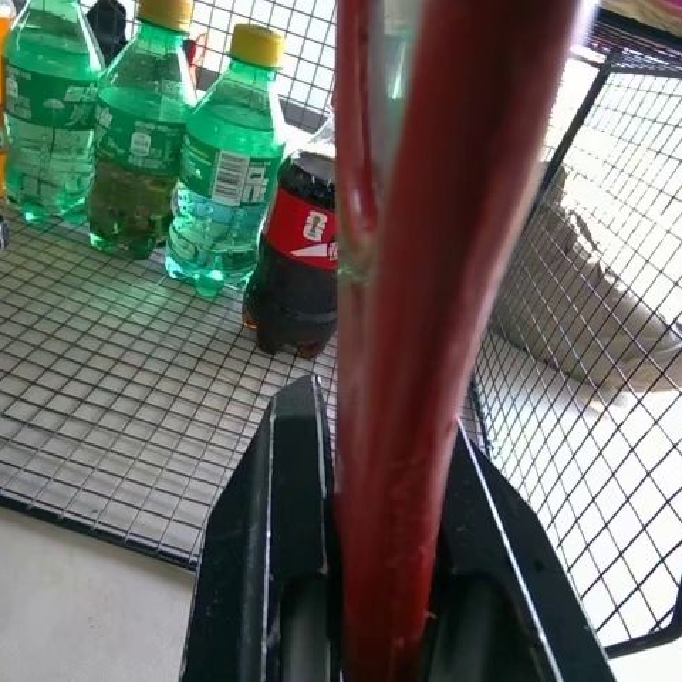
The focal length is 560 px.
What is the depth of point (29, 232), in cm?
36.3
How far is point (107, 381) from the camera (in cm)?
27.5
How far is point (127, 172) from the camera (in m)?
0.330
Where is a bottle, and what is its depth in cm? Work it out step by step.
Location: (145, 95)
Edges: (98, 123), (183, 131)
Span in the image = sqrt((183 - 98)**2 + (131 - 123)**2) = 85 px
True span ~ 4.8 cm
Depth = focal length * true span / span in the image = 560 * 4.8 / 85 = 31.6 cm
